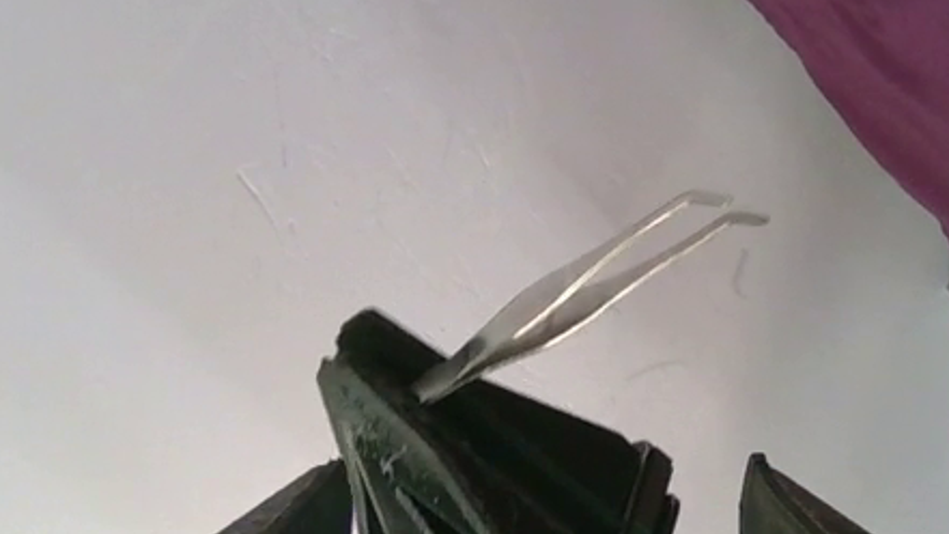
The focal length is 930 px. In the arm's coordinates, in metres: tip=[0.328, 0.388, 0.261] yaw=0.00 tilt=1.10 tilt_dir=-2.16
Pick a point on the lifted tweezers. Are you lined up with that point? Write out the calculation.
Lifted tweezers: pixel (592, 296)
Going straight down, the gripper lands: above the image
Offset right in the image ~ -0.015 m
Offset up in the image ~ -0.018 m
Image right, in the arm's axes = (cos(yaw), sin(yaw)) = (cos(0.00), sin(0.00)) = (1.000, 0.000)
Image up, in the arm's axes = (-sin(yaw), cos(yaw)) = (0.000, 1.000)
Move = offset right * image right + offset up * image up = -0.015 * (1.000, 0.000) + (-0.018) * (0.000, 1.000) = (-0.015, -0.018) m
Goal = tip + move = (0.328, 0.388) + (-0.015, -0.018) = (0.313, 0.370) m
Length of the move = sqrt((-0.015)**2 + (-0.018)**2) = 0.023 m
Lined up (within 0.02 m)? 0.023 >= 0.02, so no
